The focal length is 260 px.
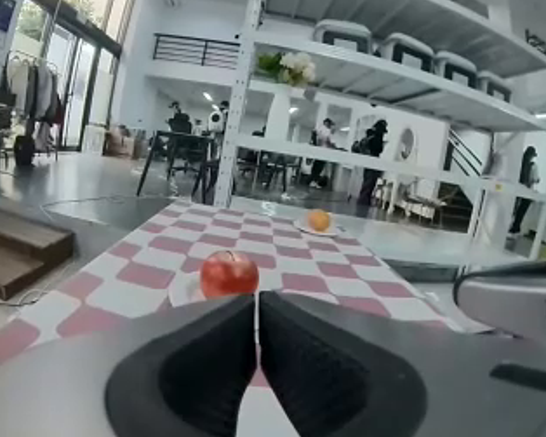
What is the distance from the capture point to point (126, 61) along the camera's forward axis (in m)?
4.504

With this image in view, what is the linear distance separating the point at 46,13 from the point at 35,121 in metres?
1.648

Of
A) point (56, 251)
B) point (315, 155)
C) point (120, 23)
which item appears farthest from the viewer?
point (120, 23)

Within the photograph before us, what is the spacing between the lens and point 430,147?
422.7cm

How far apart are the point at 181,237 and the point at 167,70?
6512mm

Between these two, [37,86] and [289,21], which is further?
[37,86]

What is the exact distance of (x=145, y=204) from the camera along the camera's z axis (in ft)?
7.578

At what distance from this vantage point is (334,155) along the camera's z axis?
3.400 ft

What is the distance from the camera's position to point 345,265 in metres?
0.596

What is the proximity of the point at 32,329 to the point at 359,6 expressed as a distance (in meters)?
1.738

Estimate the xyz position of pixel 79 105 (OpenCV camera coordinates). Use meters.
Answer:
(-3.591, -1.975, 3.828)

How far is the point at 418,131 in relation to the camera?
176.48 inches

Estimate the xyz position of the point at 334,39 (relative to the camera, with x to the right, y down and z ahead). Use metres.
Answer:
(0.313, -0.856, 1.075)

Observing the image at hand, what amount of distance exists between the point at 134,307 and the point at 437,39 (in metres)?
1.985

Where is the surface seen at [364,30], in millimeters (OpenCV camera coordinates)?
(473, -917, 1069)

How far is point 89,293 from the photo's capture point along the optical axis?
0.310m

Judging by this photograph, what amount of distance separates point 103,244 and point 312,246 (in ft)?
5.432

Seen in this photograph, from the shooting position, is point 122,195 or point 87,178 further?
point 87,178

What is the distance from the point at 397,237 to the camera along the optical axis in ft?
4.645

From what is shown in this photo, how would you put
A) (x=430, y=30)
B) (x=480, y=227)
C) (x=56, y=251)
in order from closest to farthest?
(x=430, y=30) < (x=56, y=251) < (x=480, y=227)

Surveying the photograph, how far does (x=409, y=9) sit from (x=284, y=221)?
131.0cm

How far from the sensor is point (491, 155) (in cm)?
180.6

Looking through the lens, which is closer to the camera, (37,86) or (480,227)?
(480,227)
